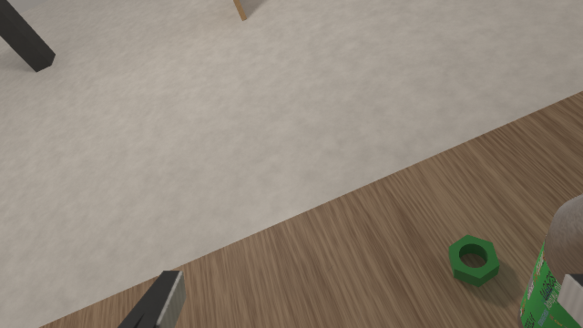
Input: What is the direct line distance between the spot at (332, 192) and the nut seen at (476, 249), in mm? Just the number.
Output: 887
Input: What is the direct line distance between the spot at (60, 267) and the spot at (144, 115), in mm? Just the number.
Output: 794
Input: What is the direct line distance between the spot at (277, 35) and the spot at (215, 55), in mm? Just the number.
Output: 353
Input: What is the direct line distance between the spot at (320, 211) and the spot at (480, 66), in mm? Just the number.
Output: 1221
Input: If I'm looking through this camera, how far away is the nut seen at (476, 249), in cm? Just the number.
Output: 29.8
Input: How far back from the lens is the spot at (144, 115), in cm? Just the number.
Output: 184.0
